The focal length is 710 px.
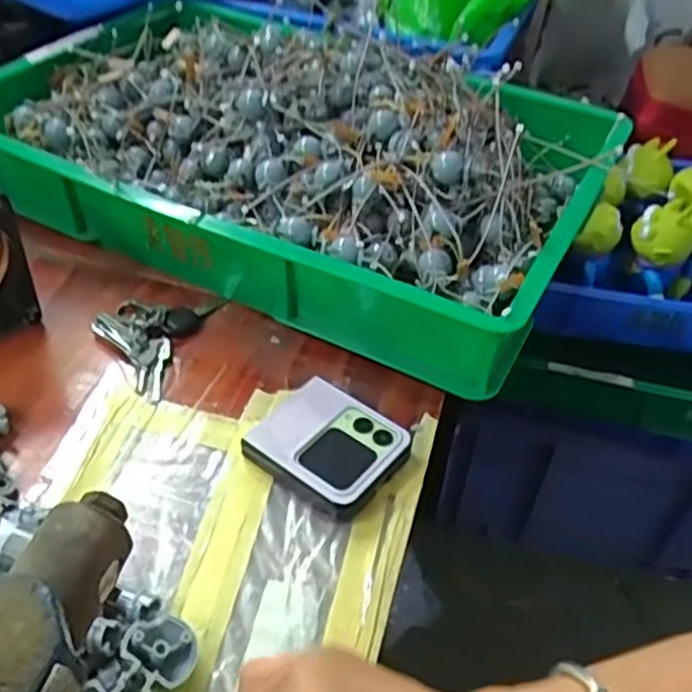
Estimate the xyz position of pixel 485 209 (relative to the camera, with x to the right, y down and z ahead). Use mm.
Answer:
(112, -110, 576)

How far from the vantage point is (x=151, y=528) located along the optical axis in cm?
43.3

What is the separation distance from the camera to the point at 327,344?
0.551 meters

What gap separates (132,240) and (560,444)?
71.3 cm

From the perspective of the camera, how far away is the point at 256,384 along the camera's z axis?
52.9 cm

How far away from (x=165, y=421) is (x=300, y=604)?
166mm

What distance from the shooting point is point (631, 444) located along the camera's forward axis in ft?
3.432

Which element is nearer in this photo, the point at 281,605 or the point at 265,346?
the point at 281,605

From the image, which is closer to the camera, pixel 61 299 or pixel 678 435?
pixel 61 299

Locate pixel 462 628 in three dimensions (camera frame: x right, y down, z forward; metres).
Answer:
(0.180, 0.436, 1.101)

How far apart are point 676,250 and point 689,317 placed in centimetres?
9.2

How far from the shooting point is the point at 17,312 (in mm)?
555

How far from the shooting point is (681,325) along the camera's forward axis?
89.1 centimetres

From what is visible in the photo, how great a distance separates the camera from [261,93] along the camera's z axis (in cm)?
65.2

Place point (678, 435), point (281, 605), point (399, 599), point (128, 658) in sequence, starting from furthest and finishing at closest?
point (678, 435)
point (399, 599)
point (281, 605)
point (128, 658)

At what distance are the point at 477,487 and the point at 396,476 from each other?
2.342ft

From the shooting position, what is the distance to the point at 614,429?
0.997 meters

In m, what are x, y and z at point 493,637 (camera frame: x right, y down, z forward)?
(0.226, 0.449, 1.097)

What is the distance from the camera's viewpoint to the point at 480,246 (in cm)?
58.2

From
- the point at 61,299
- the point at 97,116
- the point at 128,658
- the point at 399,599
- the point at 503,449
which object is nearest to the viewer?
the point at 128,658

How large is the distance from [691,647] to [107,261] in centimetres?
53.0

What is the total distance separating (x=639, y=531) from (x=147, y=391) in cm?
91.6

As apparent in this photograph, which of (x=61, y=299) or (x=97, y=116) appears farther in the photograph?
(x=97, y=116)
